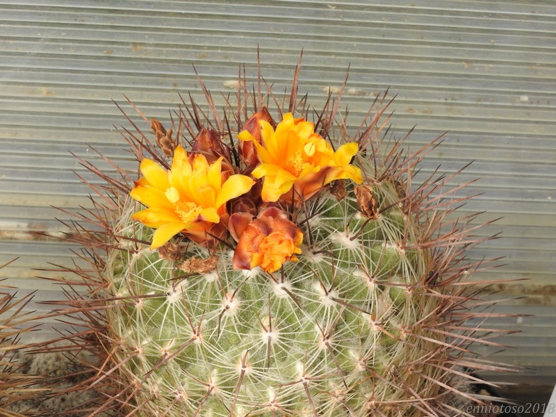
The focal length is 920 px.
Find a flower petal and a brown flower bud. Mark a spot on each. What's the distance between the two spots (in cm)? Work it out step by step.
Flower petal: at (156, 217), depth ≈ 25.1 cm
Brown flower bud: at (267, 241), depth ≈ 24.6 cm
Gap in the image plane ≈ 3.1 cm
Depth gap = 25.1 - 24.6 = 0.5 cm
Total distance = √(gap in the image plane² + depth gap²) = √(3.1² + 0.5²) = 3.1 cm
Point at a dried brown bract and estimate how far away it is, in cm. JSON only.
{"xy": [199, 265], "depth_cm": 25.5}
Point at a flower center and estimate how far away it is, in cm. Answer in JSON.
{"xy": [183, 206], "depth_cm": 25.7}
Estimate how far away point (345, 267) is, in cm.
26.7
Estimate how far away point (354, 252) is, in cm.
26.7
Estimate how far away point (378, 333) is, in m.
0.263
